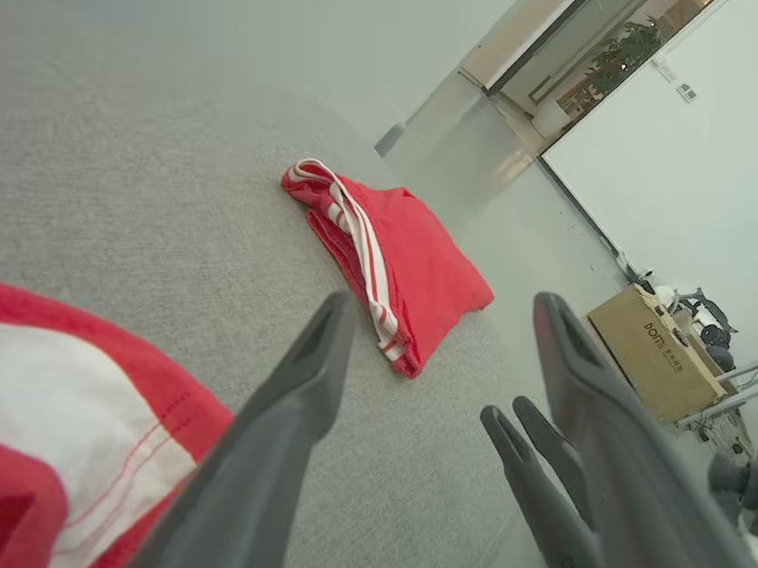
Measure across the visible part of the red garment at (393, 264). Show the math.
True size ≈ 17.2 cm
Endpoints: (312, 159), (447, 334)
Size in the image = √((447 − 312)² + (334 − 159)²) = 221 px
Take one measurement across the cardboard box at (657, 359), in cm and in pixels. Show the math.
True size ≈ 56.1 cm
Endpoints: (613, 298), (695, 411)
Size in the image = √((695 − 613)² + (411 − 298)²) = 140 px
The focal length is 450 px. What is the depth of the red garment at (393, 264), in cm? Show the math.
Distance from the camera = focal length × true size ÷ size in the image = 450 × 17.2 ÷ 221 = 35.0 cm
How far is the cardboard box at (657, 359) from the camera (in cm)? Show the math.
Distance from the camera = focal length × true size ÷ size in the image = 450 × 56.1 ÷ 140 = 180.3 cm
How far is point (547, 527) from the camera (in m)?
0.178
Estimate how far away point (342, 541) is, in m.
0.217
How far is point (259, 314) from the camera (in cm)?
25.2
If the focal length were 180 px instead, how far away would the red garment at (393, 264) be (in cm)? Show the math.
Distance from the camera = focal length × true size ÷ size in the image = 180 × 17.2 ÷ 221 = 14.0 cm
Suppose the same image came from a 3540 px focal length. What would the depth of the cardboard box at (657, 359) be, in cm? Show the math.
Distance from the camera = focal length × true size ÷ size in the image = 3540 × 56.1 ÷ 140 = 1418.5 cm
